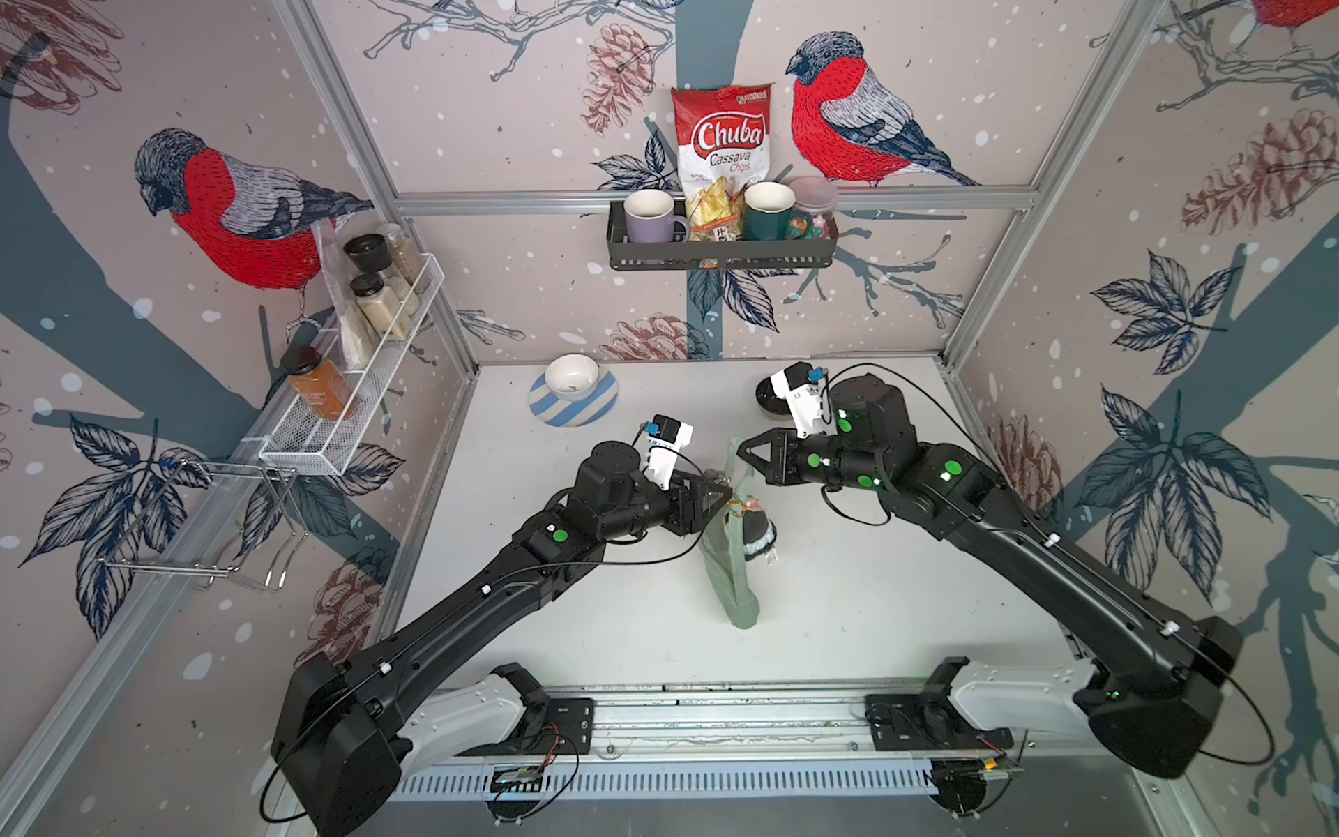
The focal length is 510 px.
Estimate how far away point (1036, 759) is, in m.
0.72
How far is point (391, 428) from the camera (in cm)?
98.0
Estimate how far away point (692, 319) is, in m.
1.21
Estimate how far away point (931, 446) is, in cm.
53.0
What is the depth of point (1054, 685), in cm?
51.5
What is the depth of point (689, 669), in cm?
80.0
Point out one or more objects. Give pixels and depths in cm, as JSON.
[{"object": "beige spice jar", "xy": [381, 307], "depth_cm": 77.4}, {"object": "far brown spice jar", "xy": [411, 266], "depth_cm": 87.4}, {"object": "white small bowl", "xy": [572, 376], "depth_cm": 116.2}, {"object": "white wire spice rack", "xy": [382, 319], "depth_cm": 78.6}, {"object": "blue striped saucer", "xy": [553, 411], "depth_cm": 113.3}]
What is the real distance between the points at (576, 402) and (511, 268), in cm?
31.9
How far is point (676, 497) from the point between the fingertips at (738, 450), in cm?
10.9
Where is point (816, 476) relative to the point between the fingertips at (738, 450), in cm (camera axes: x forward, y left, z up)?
-9.8, -7.9, -2.1
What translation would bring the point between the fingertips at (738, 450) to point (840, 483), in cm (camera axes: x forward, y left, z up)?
-11.2, -10.2, -2.7
